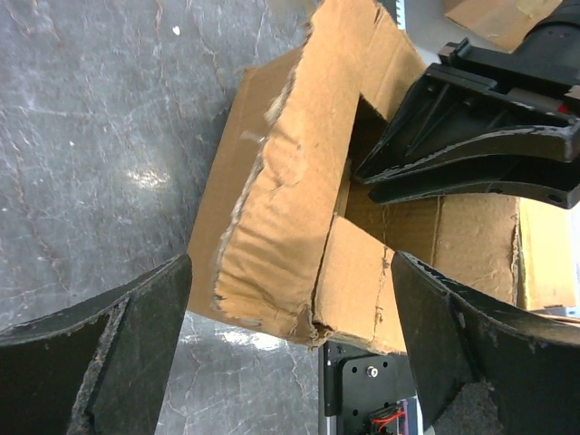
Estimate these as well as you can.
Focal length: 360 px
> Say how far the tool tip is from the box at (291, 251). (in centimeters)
About 0.9 centimeters straight-line.
